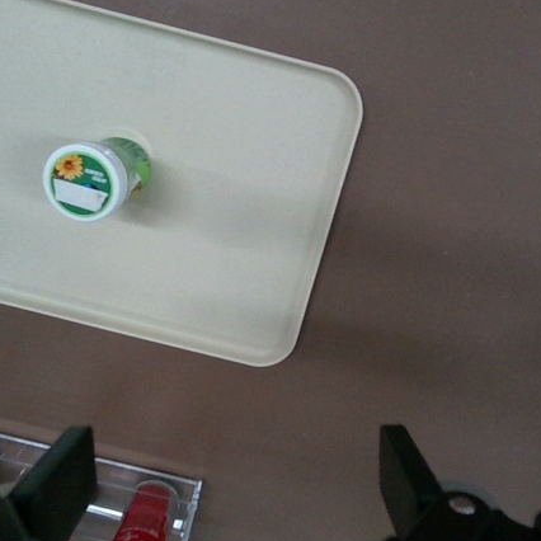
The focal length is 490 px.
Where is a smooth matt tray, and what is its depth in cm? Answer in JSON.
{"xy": [3, 73], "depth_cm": 39.3}
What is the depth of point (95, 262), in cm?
44.2
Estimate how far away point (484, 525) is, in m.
0.089
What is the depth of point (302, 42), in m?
0.378
